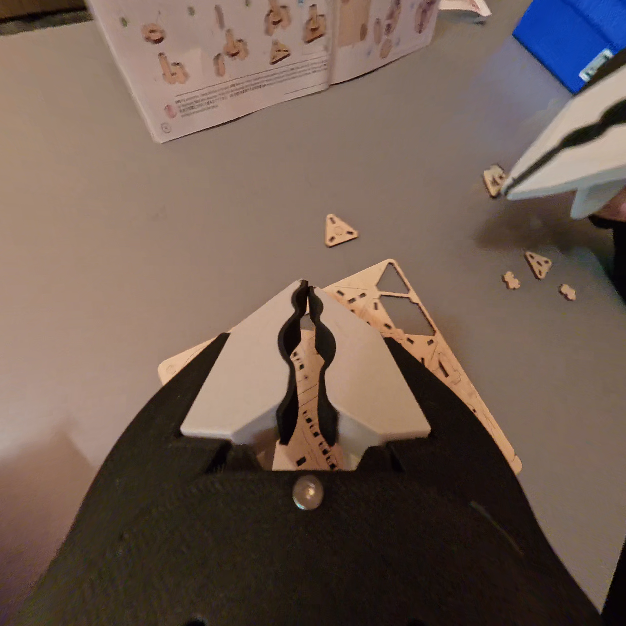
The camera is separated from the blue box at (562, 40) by 35.2 cm.
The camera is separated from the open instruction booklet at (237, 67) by 20.4 cm.
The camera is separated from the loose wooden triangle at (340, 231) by 21.3 cm.
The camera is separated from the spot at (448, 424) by 6.7 cm.
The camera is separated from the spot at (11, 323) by 14.6 cm.
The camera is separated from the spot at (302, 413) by 16.5 cm.
